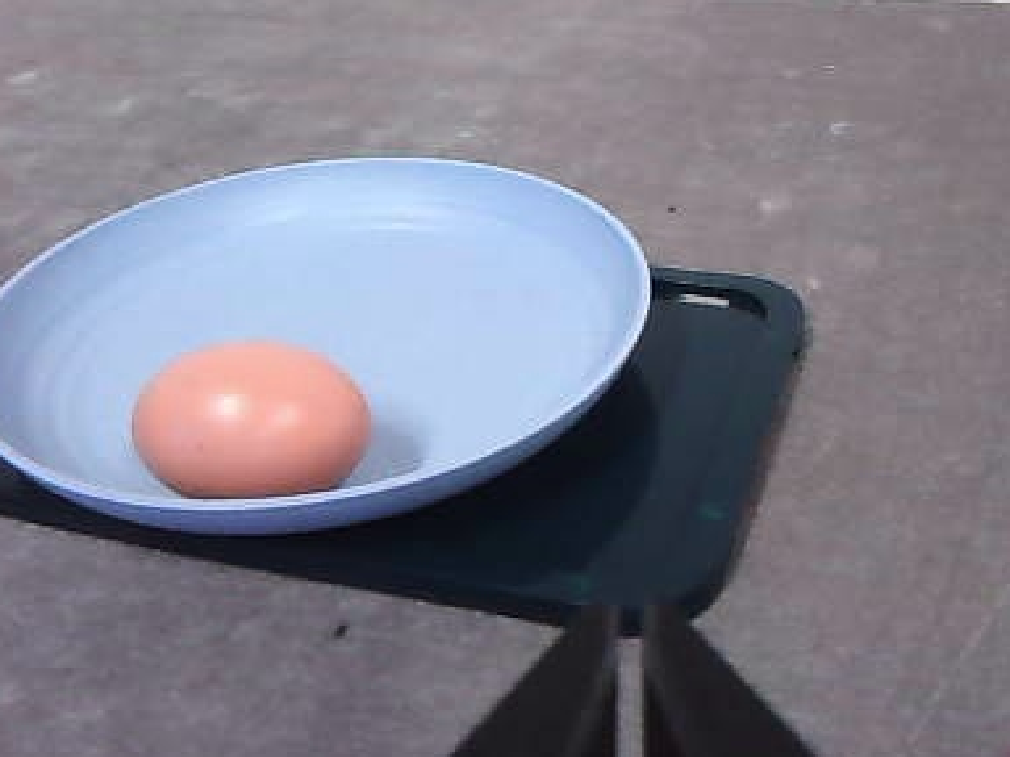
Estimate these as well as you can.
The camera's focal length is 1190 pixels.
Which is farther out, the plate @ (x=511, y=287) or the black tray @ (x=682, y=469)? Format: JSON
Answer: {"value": "plate"}
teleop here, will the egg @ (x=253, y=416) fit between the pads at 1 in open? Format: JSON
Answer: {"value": false}
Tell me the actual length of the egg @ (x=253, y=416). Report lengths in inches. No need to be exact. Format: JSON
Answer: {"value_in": 2}
